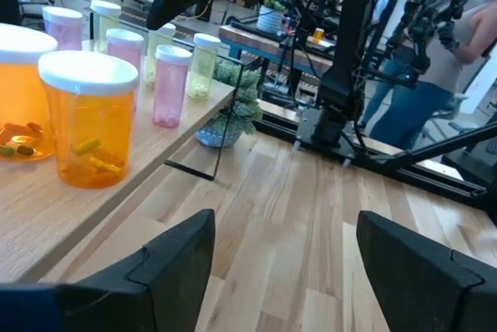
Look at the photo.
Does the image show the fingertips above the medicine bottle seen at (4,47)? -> no
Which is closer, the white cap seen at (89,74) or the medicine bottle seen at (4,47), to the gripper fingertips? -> the white cap
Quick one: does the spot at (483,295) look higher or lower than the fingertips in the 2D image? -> lower
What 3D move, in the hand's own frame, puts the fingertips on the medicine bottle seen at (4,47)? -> 13.6 cm left, 6.2 cm up, 6.1 cm forward
